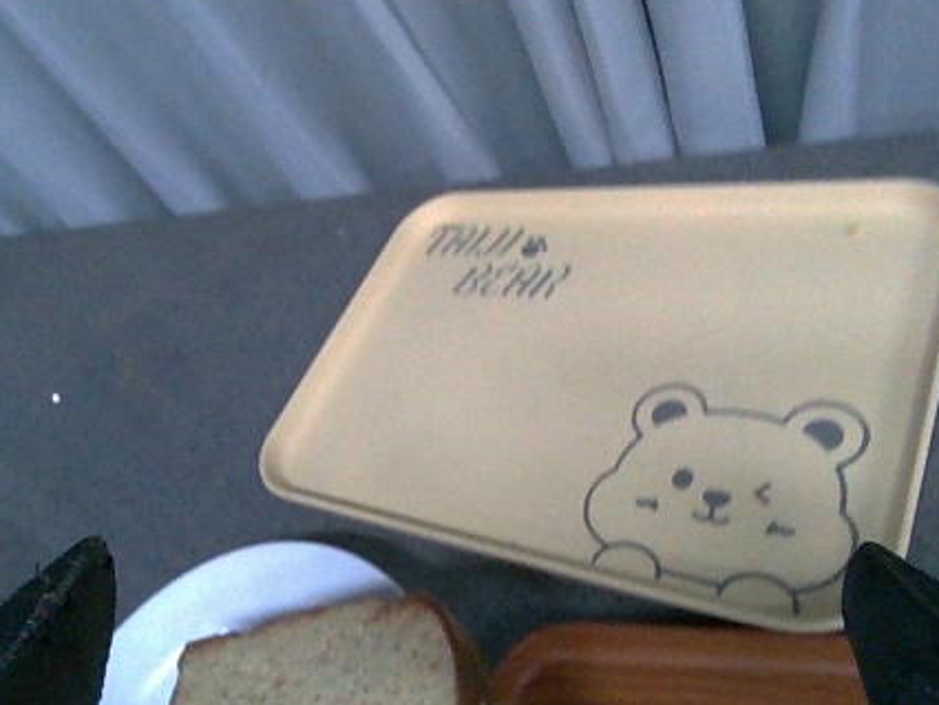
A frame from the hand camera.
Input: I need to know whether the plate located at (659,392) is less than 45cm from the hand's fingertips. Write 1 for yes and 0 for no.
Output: 1
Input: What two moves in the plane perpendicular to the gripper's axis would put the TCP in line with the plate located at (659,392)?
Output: 10.5cm to the right, then 13.8cm down
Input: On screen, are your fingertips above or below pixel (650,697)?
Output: above
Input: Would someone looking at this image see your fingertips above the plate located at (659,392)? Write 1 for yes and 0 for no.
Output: 0
